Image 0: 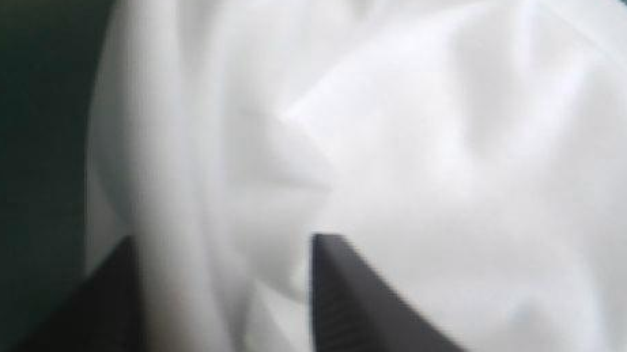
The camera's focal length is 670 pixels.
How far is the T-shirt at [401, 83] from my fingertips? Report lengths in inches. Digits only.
3.3
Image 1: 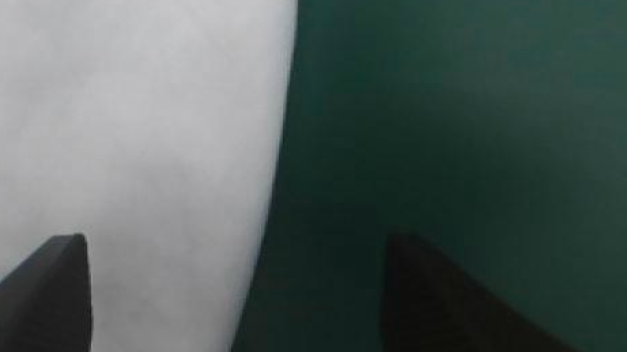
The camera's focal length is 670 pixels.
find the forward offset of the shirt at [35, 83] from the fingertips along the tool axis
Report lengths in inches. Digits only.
1.9
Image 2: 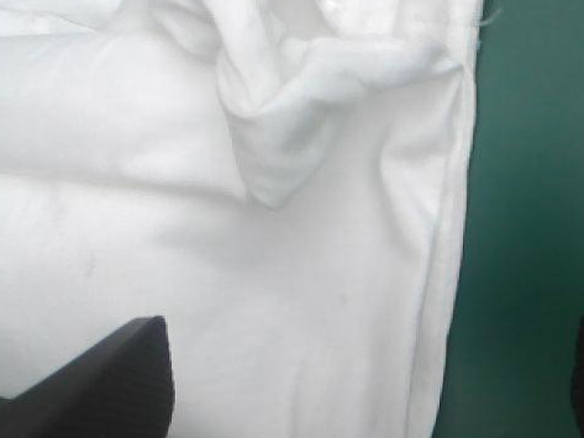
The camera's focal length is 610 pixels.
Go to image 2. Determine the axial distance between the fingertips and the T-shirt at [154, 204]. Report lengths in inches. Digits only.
3.6
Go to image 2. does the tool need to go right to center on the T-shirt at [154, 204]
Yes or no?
no
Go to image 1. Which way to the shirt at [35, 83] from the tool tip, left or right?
left
